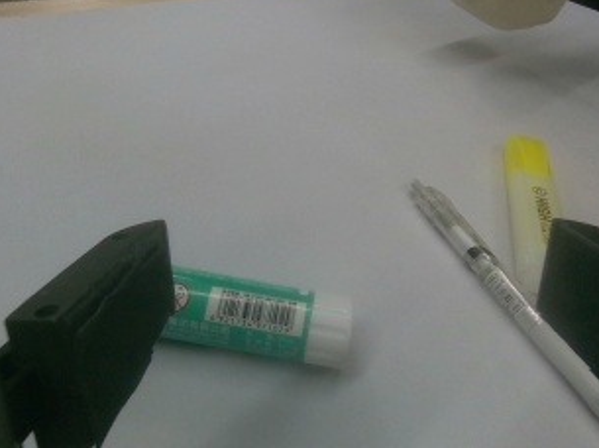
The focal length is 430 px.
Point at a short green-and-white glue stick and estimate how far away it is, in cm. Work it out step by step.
Location: (256, 317)
Edges: (254, 353), (266, 284)
Size in pixels = √((266 − 254)² + (353 − 284)²) = 70 px
Actual size ≈ 2.3 cm
Distance = focal length × actual size / size in pixels = 430 × 2.3 / 70 = 14.1 cm
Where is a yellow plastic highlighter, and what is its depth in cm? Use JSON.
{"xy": [529, 207], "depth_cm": 21.5}
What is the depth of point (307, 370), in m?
0.156
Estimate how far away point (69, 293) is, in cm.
6.4
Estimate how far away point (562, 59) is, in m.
0.404
